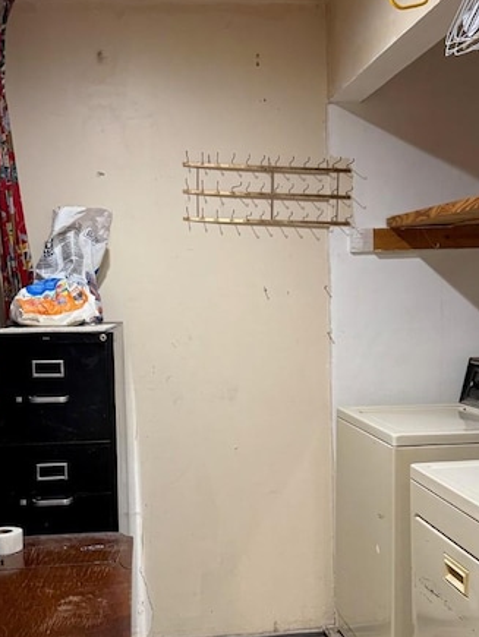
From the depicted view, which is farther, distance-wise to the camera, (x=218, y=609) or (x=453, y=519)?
(x=218, y=609)

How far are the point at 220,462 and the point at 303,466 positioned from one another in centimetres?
35

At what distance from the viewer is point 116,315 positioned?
11.2ft

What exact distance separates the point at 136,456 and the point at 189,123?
133 centimetres

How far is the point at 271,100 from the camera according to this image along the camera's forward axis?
3483 millimetres

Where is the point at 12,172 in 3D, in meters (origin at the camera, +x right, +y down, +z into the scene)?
(-0.80, -0.51, 3.16)

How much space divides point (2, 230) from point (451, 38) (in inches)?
68.6

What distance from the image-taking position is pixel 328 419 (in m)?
3.53

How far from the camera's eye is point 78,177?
3396 mm

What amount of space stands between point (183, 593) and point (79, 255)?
1423 mm

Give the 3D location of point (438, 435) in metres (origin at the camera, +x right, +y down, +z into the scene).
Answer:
(0.65, 0.38, 2.72)

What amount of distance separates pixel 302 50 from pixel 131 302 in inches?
47.4

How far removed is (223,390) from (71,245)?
817 millimetres

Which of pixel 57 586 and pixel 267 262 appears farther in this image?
pixel 267 262

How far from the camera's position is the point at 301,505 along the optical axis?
3.52m

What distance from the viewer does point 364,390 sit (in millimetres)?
3496

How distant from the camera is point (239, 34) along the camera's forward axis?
346 cm

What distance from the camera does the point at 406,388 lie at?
11.5ft

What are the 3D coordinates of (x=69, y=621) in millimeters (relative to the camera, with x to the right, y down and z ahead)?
(-360, 642, 1788)

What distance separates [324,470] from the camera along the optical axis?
11.6 feet

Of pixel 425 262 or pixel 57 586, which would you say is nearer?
pixel 57 586
